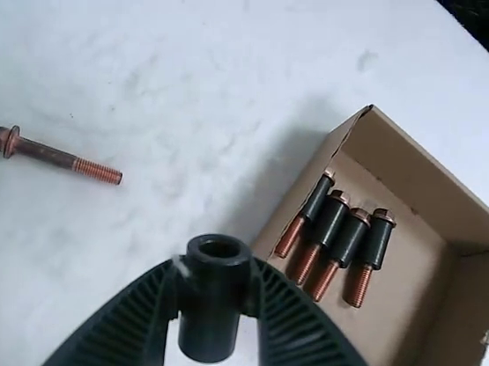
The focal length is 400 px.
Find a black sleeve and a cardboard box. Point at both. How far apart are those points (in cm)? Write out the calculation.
Black sleeve: pixel (212, 324), depth ≈ 12.6 cm
Cardboard box: pixel (412, 180), depth ≈ 29.0 cm
Difference across the image ≈ 15.3 cm
Depth difference = 29.0 − 12.6 = 16.4 cm
Straight-line distance = √(difference across the image² + depth difference²) = √(15.3² + 16.4²) = 22.4 cm
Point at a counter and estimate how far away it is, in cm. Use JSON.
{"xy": [161, 62], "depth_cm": 27.9}
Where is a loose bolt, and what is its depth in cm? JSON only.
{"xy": [55, 157], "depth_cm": 23.5}
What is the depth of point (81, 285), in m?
0.232
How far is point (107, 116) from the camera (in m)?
0.259
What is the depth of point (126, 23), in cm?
27.7
